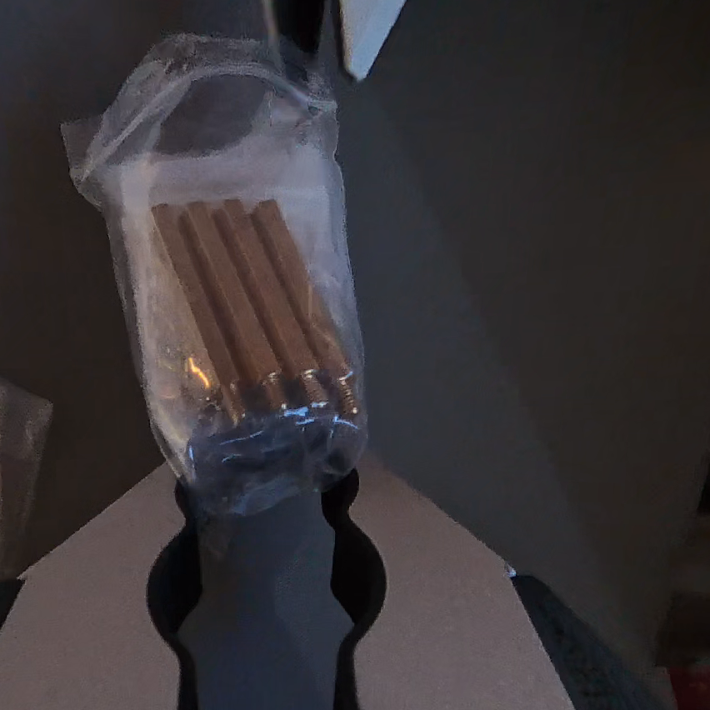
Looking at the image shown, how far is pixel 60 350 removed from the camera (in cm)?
16.8

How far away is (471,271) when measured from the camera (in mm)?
204

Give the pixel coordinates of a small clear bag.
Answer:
[231, 271]

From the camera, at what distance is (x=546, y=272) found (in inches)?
8.27

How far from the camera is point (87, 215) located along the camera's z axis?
183mm

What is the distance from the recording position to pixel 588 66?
0.787ft

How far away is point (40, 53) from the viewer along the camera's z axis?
0.197 meters
